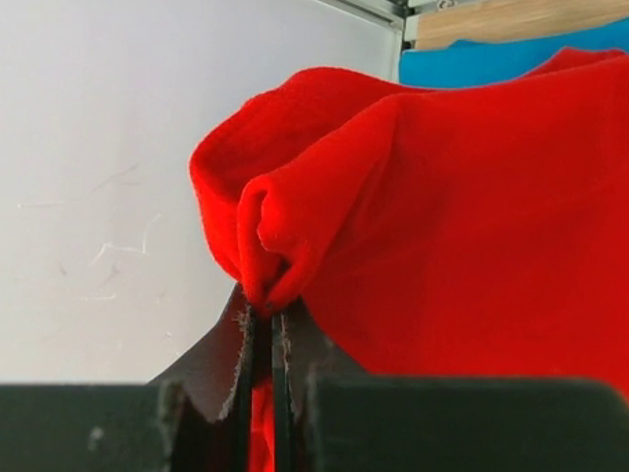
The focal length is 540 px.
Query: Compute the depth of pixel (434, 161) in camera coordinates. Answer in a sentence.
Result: The distance from the camera to pixel (434, 161) is 17.1 cm.
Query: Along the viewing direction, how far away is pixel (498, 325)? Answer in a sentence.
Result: Pixel (498, 325) appears at a camera distance of 18.7 cm.
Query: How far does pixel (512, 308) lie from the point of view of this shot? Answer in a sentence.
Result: The depth of pixel (512, 308) is 19.0 cm.
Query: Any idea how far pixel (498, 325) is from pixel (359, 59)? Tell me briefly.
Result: Straight-line distance, pixel (498, 325) to pixel (359, 59): 36.3 cm.
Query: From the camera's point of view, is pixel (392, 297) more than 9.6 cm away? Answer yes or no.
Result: yes
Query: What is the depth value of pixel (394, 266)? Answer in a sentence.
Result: The z-distance from the camera to pixel (394, 266) is 16.9 cm.
